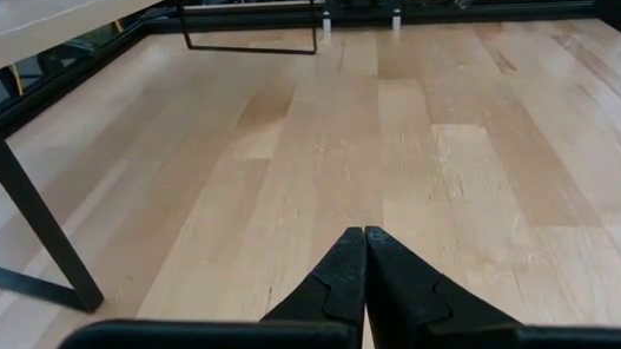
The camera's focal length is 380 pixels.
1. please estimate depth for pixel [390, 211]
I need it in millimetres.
271 millimetres.
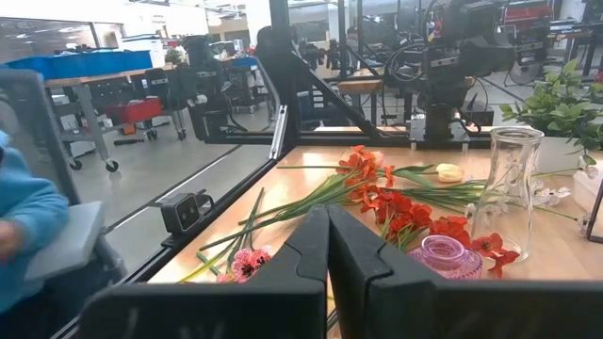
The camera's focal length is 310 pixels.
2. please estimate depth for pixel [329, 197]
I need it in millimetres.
462 millimetres.
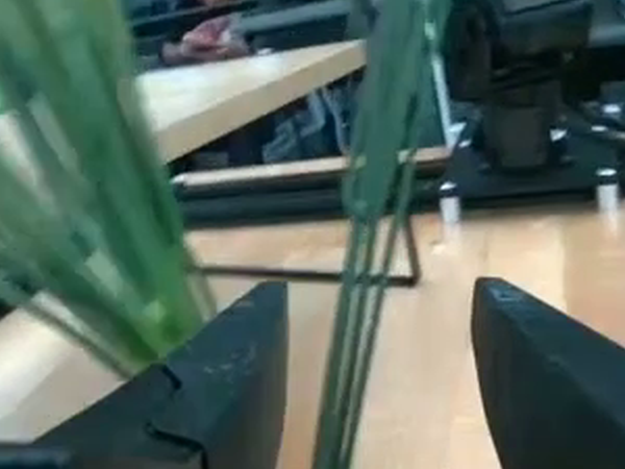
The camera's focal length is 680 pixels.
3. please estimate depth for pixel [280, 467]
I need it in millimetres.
73 millimetres.
